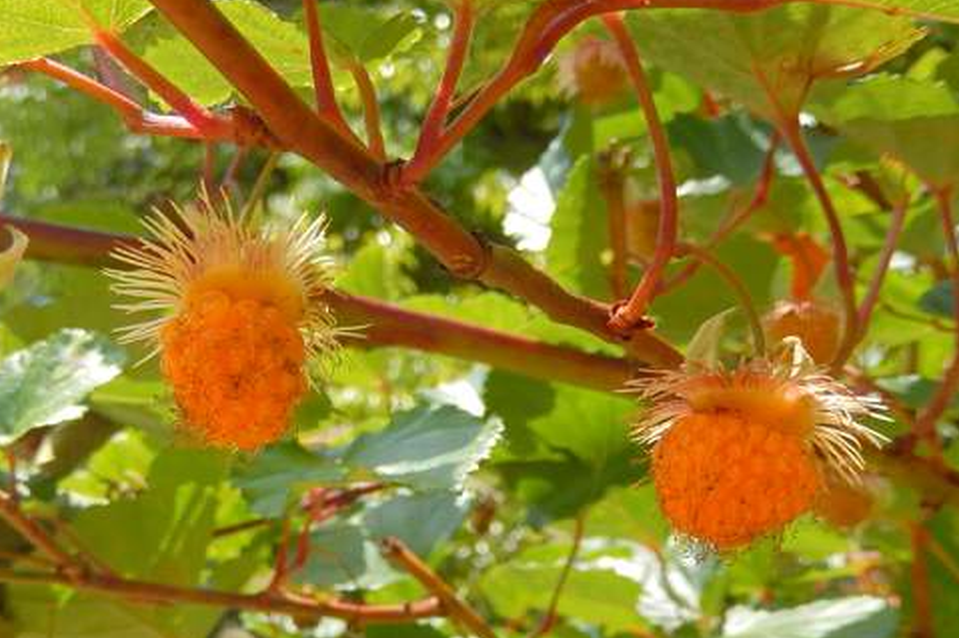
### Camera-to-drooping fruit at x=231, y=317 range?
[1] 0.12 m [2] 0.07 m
1

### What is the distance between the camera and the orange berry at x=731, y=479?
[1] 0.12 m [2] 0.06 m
1

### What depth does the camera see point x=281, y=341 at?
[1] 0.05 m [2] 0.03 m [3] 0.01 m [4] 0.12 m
4

